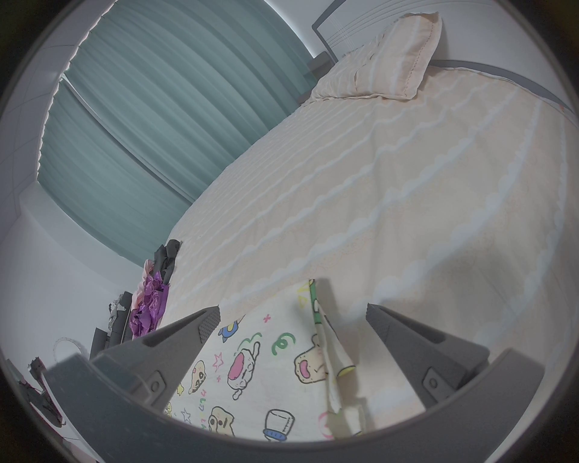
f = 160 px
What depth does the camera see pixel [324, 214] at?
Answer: Around 20.2 centimeters.
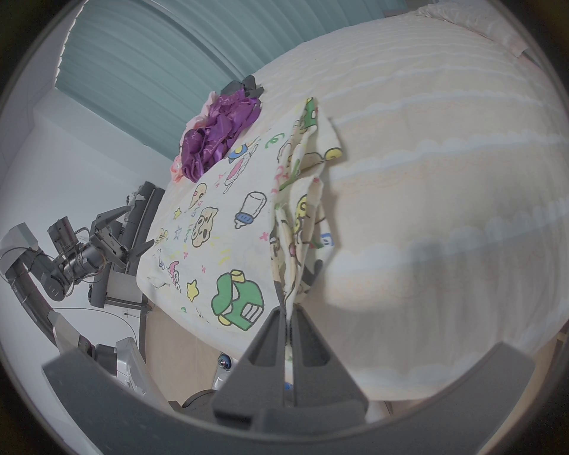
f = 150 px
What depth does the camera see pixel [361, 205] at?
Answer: Around 10.4 centimeters.
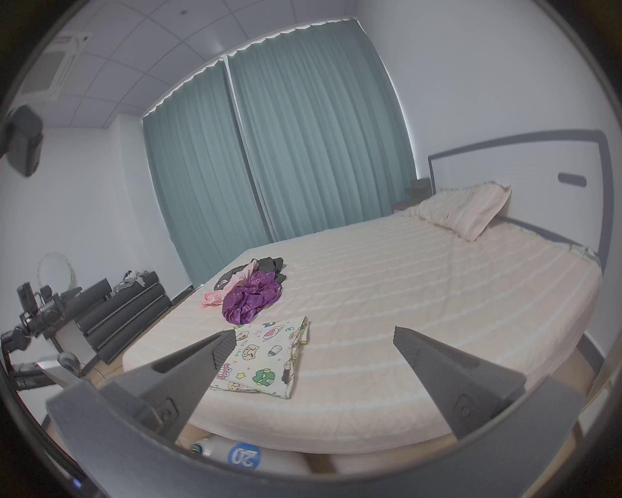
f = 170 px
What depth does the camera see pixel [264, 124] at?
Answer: Around 150.3 centimeters.
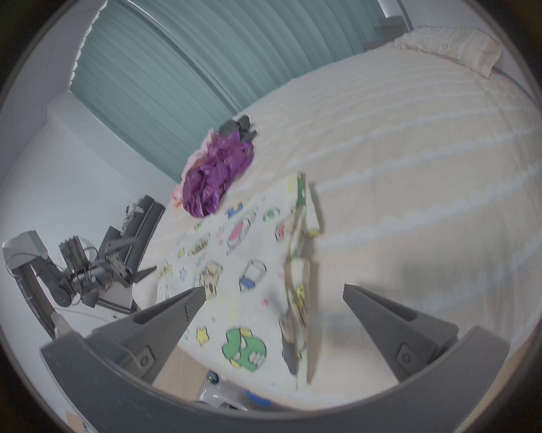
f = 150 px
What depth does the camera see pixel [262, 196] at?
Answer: Around 20.1 centimeters.
